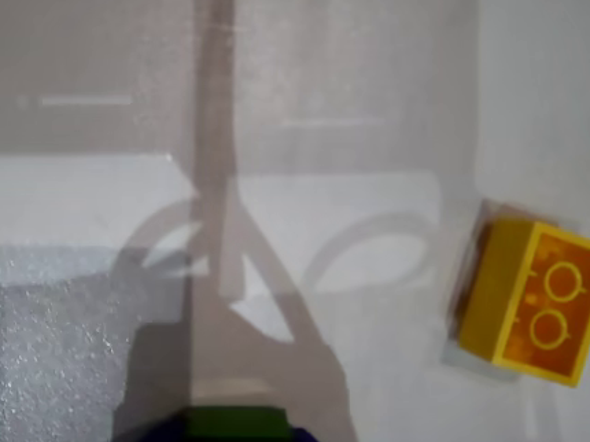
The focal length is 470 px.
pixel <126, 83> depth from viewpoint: 9.3 cm
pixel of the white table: <372, 26>
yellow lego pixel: <537, 301>
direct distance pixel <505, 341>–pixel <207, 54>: 8.4 cm
